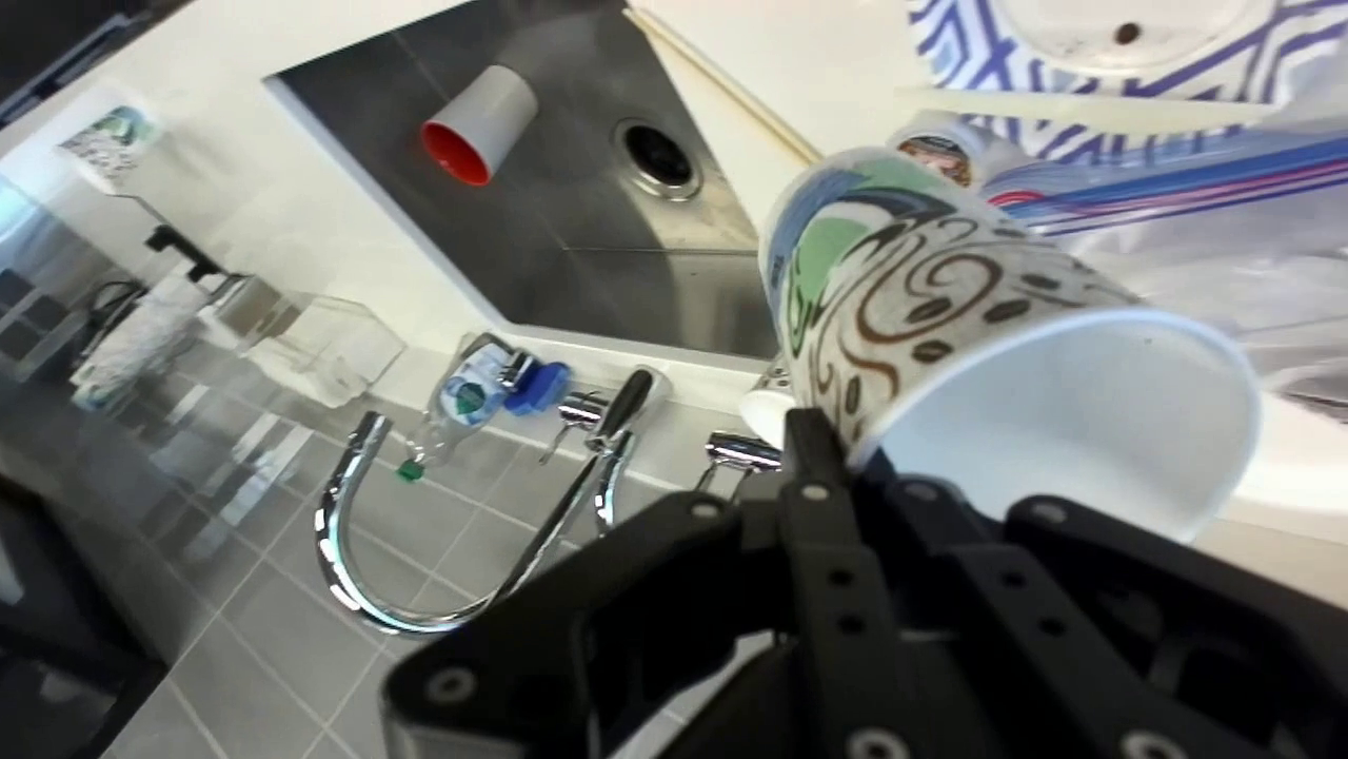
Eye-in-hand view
Q1. In this image, is the red-lined cup at (496, 112) narrower than 5.7cm? (yes/no)
A1. No.

Q2. What is the real-world size of the red-lined cup at (496, 112) at its longest? Use centimetres.
A2. Best guess, 13.8cm.

Q3. How far into the scene is the red-lined cup at (496, 112), counting from the camera? Use centimetres.
A3. Approximately 86.0cm.

